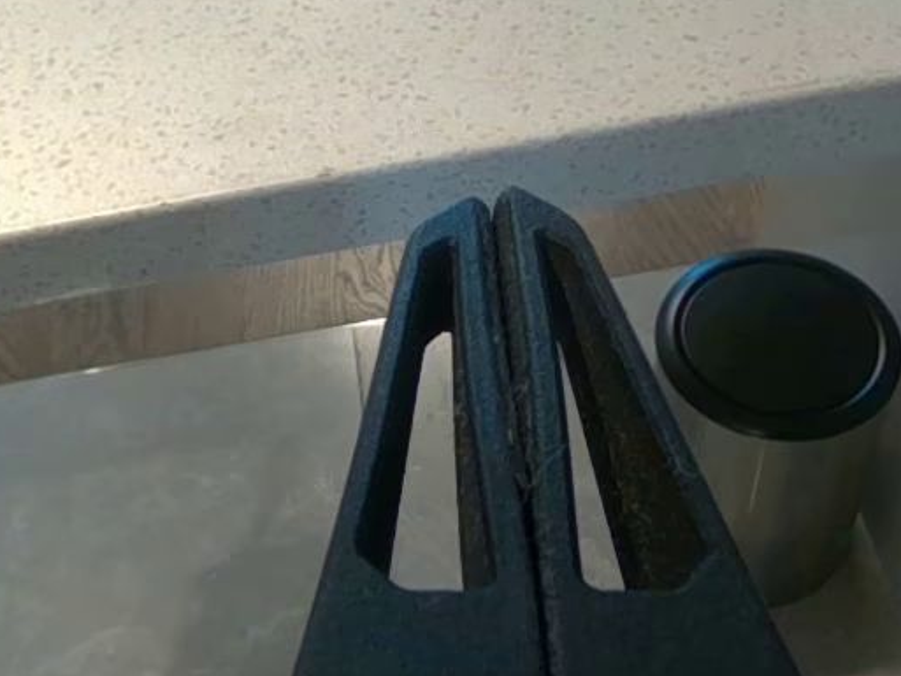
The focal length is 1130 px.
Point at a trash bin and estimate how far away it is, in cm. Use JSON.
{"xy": [777, 332], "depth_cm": 96.6}
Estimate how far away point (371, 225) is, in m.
0.402
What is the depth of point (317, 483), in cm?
126.0
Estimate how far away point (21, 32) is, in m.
0.461
